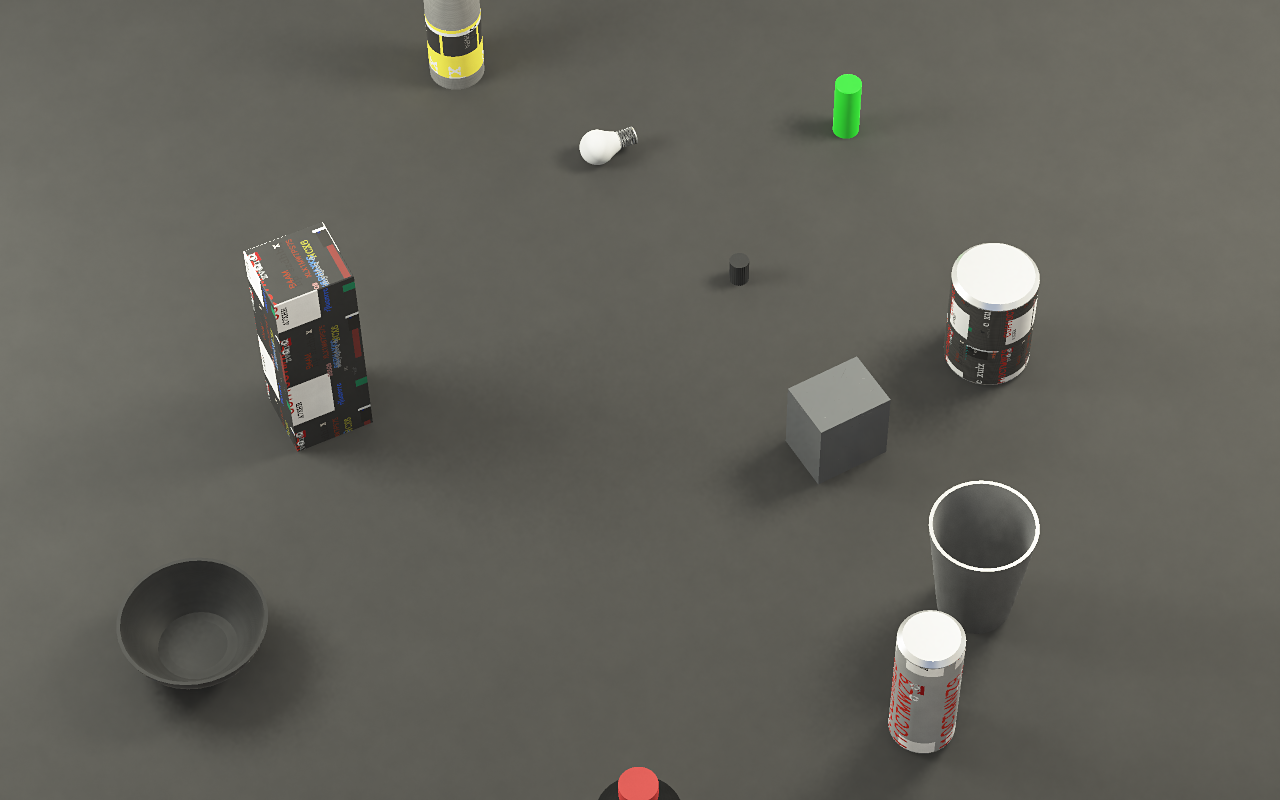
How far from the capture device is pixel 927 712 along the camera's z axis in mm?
2484

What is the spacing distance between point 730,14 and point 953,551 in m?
0.661

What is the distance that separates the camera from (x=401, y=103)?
296.1cm

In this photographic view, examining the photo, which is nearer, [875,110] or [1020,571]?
[1020,571]

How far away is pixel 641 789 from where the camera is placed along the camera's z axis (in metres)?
2.358

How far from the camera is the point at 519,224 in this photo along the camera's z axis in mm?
2872

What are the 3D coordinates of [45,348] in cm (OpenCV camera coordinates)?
(-51.8, -4.5, 279.3)

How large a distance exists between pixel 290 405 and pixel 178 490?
125mm

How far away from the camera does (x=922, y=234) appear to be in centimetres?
286.0

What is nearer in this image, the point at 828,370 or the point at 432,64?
the point at 828,370

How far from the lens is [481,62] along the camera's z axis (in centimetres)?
296.5

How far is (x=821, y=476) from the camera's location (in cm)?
269.0

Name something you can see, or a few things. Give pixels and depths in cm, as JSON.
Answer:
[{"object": "can", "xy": [926, 681], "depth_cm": 244.8}, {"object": "cup", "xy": [981, 551], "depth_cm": 261.8}]

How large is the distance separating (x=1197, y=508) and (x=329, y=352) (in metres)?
0.734

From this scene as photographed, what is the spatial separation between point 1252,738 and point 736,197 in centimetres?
69.4

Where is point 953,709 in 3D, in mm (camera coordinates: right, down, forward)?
(245, 241, 2500)

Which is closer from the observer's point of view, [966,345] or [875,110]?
[966,345]

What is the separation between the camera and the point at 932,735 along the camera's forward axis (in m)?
2.513
